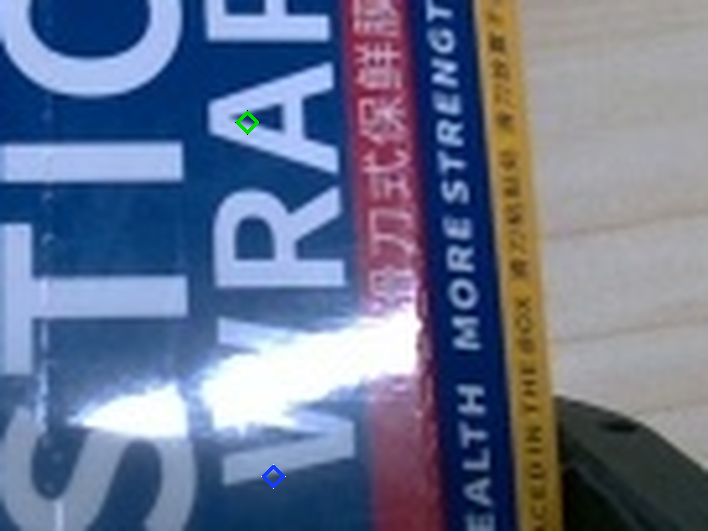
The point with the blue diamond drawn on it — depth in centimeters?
7.9
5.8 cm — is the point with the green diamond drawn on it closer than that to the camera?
No.
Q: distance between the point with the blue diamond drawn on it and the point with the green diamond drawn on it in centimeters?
2.6
